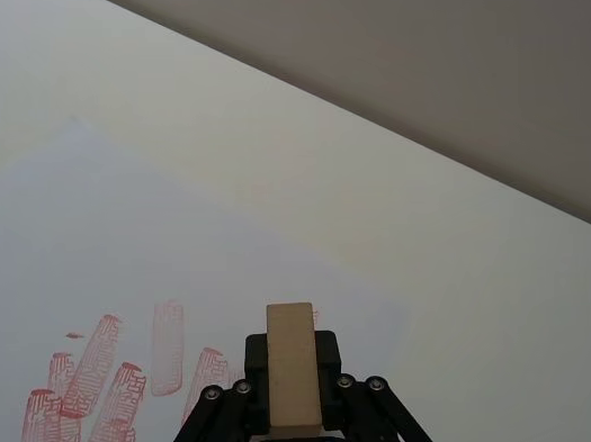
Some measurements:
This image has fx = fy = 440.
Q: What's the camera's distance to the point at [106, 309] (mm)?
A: It's 172mm away.
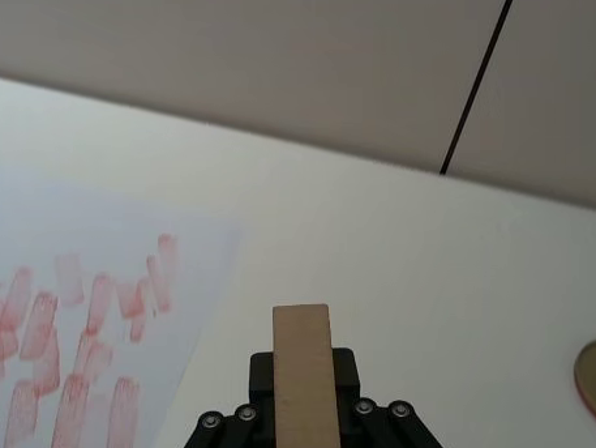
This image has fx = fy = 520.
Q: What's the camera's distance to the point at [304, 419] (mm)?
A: It's 146mm away.
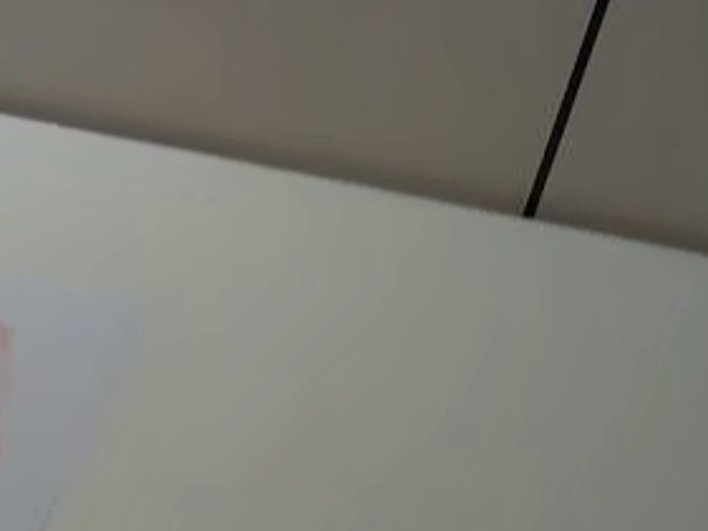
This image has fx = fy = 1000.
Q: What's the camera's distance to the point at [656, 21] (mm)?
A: It's 369mm away.
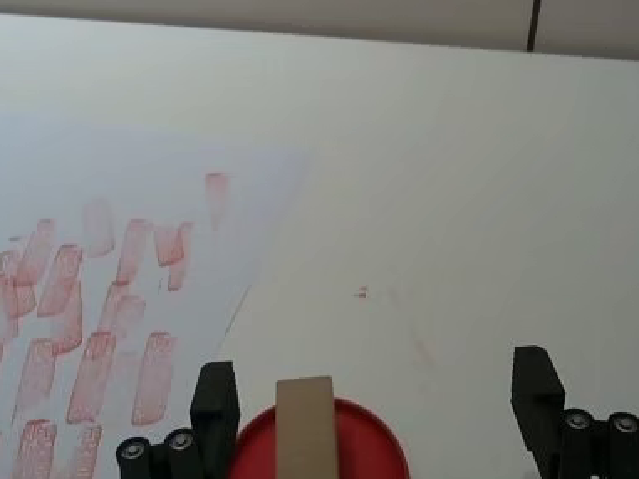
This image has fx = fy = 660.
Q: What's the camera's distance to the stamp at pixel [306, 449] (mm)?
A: It's 210mm away.
